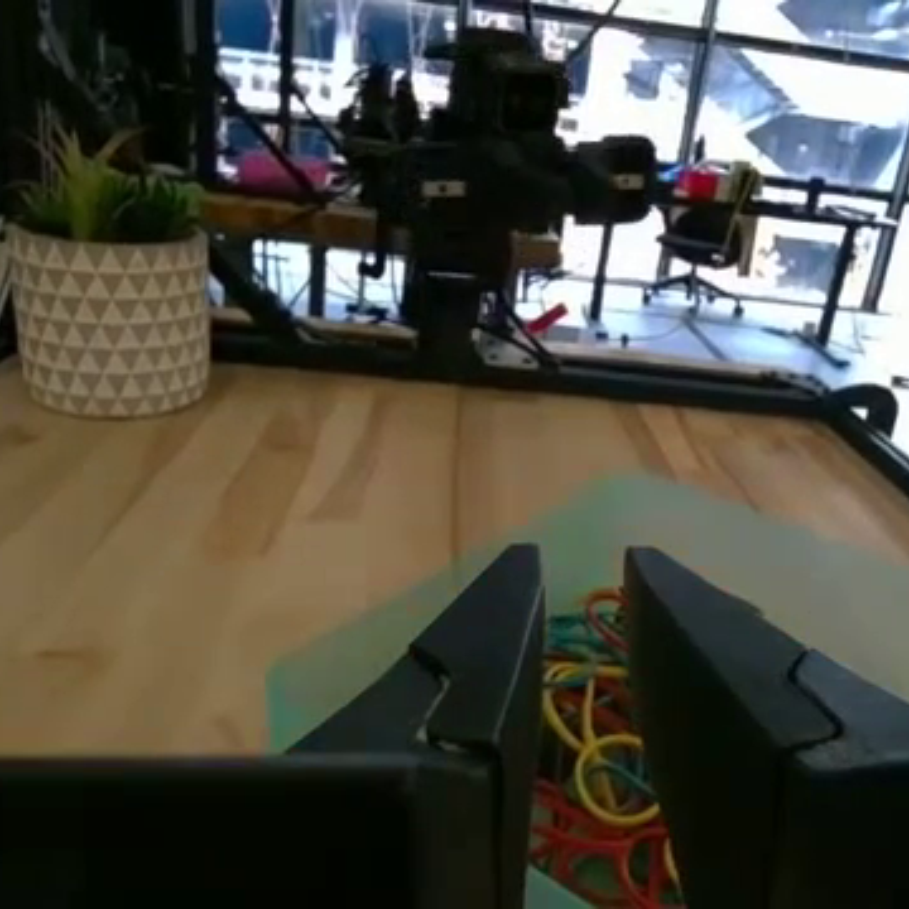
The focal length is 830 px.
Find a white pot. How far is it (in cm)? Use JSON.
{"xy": [109, 301], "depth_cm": 55.1}
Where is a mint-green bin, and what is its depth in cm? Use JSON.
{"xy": [867, 607], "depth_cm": 46.5}
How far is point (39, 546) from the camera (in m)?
0.421
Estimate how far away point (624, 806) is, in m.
0.278
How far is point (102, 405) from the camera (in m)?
0.573
